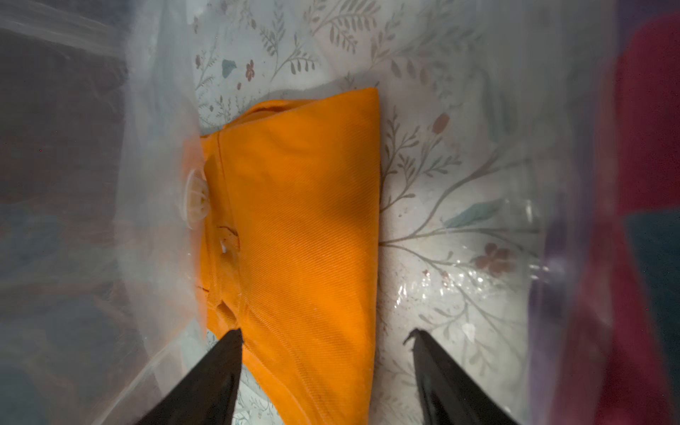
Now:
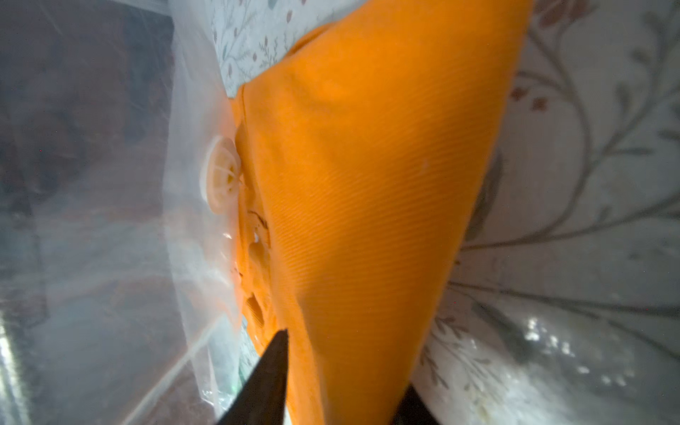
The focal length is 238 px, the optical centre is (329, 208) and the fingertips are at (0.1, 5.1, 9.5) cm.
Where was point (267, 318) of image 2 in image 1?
[239, 313]
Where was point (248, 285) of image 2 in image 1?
[216, 295]
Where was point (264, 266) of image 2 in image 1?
[234, 268]
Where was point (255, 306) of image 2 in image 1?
[225, 309]
